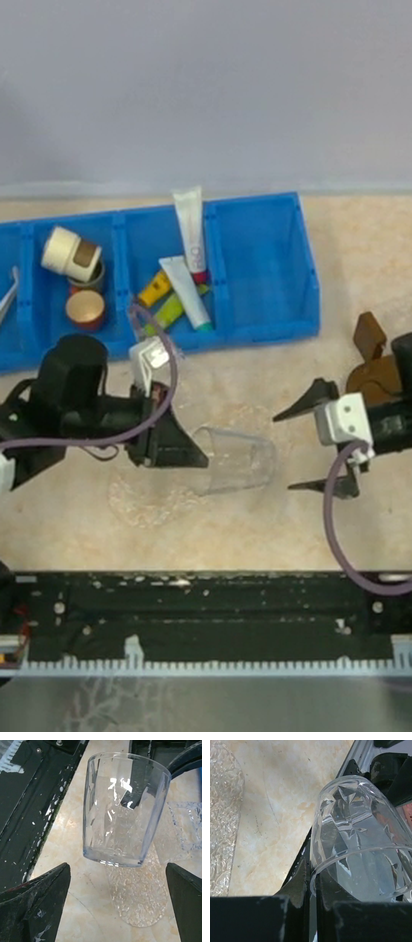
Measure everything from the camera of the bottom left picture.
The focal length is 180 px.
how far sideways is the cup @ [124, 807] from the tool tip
0.005 m to the right
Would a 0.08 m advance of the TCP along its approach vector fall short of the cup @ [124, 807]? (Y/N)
N
